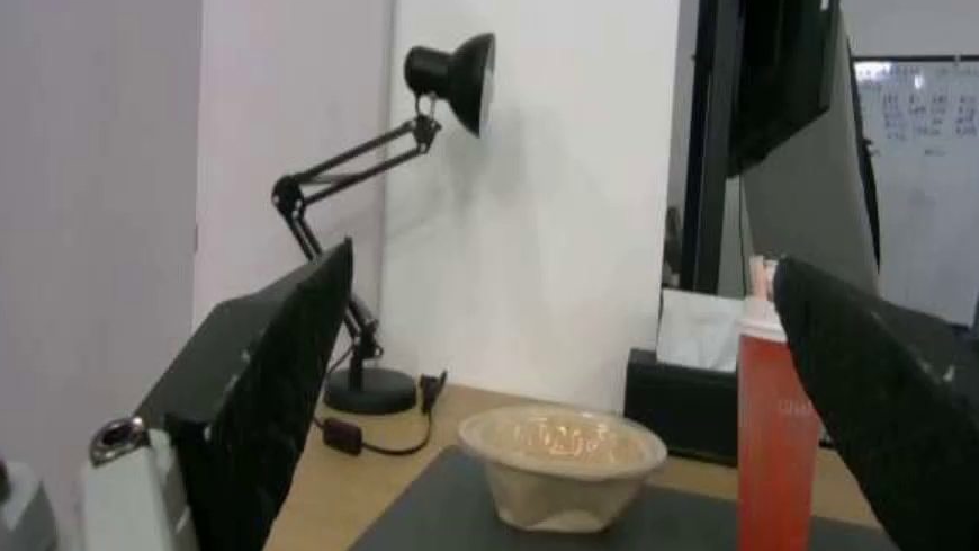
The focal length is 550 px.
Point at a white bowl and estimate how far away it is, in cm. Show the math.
Location: (566, 469)
Opposite edges: (485, 464), (651, 473)
Size in pixels = √((651 − 485)² + (473 − 464)²) = 166 px
True size ≈ 15.6 cm
Depth = focal length × true size ÷ size in pixels = 550 × 15.6 ÷ 166 = 51.7 cm
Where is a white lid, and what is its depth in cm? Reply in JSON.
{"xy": [757, 322], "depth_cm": 48.3}
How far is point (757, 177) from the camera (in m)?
2.062
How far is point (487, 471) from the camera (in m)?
0.539
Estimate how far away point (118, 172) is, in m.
0.956
